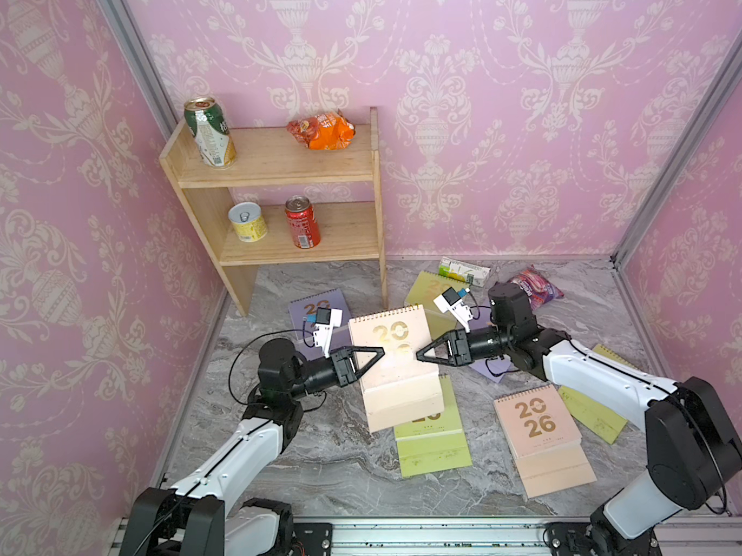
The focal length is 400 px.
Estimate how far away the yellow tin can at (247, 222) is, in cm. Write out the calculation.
Edges: (247, 201), (247, 242)
True span ≈ 9.9 cm
Span in pixels = 242 − 201 = 41 px
Distance from the camera = focal length × true span / span in pixels = 400 × 9.9 / 41 = 96.6 cm
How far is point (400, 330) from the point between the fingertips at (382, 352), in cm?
5.4
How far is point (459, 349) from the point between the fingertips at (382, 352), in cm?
15.0
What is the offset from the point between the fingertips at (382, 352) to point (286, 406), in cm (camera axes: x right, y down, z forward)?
-15.2, 7.3, -10.8
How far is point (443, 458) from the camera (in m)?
0.85
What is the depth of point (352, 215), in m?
1.04
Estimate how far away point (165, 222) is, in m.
0.93
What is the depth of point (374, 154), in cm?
74.6
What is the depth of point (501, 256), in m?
1.26
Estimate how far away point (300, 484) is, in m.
0.83
